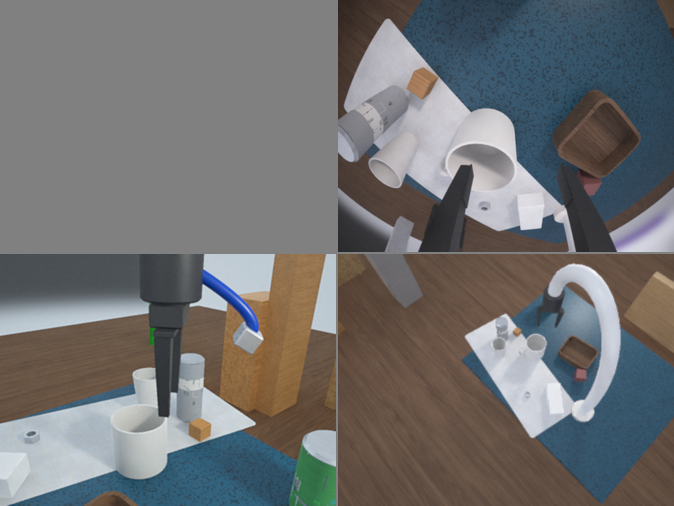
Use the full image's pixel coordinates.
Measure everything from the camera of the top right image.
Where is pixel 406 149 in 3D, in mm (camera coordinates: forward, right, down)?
(228, -164, 39)

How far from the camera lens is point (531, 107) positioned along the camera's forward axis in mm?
235

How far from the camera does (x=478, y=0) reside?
0.518ft

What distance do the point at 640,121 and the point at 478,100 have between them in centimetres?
31.6

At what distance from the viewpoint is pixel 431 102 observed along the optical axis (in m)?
0.23

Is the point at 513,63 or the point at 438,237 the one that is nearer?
the point at 438,237

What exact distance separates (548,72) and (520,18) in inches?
3.29

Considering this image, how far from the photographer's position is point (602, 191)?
1.155ft

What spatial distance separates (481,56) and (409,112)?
0.15m

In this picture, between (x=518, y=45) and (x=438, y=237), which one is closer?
(x=438, y=237)

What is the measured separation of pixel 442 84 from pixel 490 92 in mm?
73

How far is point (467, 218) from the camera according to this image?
6.792 ft

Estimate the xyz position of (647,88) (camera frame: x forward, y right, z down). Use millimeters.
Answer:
(209, 262, -71)

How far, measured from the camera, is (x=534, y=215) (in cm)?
33.1

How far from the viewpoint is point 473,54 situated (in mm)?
195

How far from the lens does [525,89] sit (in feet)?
0.72

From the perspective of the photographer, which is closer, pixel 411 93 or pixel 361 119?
pixel 361 119

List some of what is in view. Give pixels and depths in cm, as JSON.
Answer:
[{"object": "tray", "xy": [596, 134], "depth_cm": 25.7}, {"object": "block", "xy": [421, 82], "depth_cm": 18.4}, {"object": "nut", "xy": [484, 204], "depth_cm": 35.1}, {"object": "cup", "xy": [395, 158], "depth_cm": 19.7}, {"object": "cube", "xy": [589, 181], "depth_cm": 27.3}, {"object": "can", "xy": [370, 122], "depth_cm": 14.0}]
